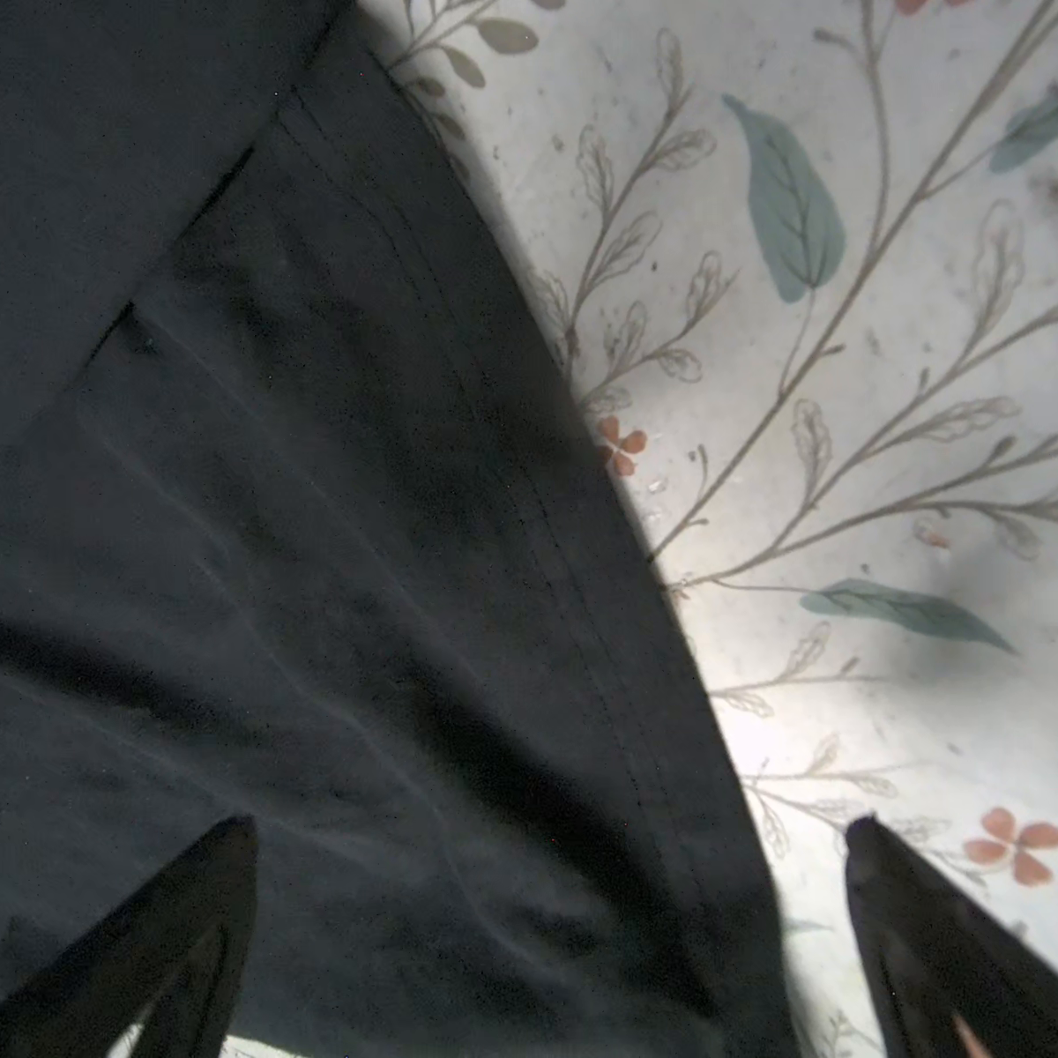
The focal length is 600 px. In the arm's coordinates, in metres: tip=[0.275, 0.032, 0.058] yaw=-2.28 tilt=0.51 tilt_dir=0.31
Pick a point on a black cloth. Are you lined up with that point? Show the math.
Black cloth: pixel (191, 545)
Spot straight below the gripper: (630, 714)
Offset right in the image ≈ -0.139 m
Offset up in the image ≈ 0.023 m
Image right, in the arm's axes = (cos(yaw), sin(yaw)) = (cos(-2.28), sin(-2.28)) = (-0.651, -0.759)
Image up, in the arm's axes = (-sin(yaw), cos(yaw)) = (0.759, -0.651)
Move = offset right × image right + offset up × image up = -0.139 × (-0.651, -0.759) + 0.023 × (0.759, -0.651) = (0.108, 0.091) m
New position = tip + move = (0.275, 0.032) + (0.108, 0.091) = (0.383, 0.123) m
Length of the move = √(0.108² + 0.091²) = 0.141 m
Lined up (within 0.02 m)? 0.141 ≥ 0.02, so no
